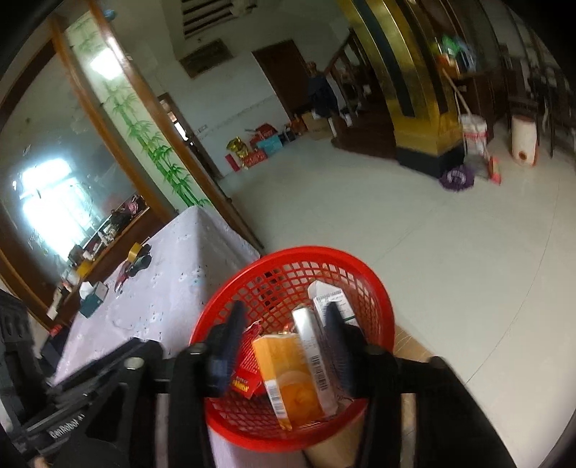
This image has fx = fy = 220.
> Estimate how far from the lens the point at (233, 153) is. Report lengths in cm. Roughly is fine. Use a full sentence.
The point at (233, 153) sits 397 cm from the camera.
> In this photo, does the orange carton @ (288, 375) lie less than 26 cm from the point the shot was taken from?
Yes.
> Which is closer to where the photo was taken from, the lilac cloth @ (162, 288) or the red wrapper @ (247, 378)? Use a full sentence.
Looking at the lilac cloth @ (162, 288) and the red wrapper @ (247, 378), what sits nearer the lens is the red wrapper.
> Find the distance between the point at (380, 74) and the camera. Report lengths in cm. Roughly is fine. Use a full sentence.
The point at (380, 74) lies at roughly 115 cm from the camera.
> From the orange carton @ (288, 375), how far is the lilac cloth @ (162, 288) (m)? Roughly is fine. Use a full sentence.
In the real scene, the orange carton @ (288, 375) and the lilac cloth @ (162, 288) are separated by 0.35 m, point to point.
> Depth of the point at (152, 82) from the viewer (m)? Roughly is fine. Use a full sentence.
Along the camera's viewing axis, the point at (152, 82) is 2.77 m out.
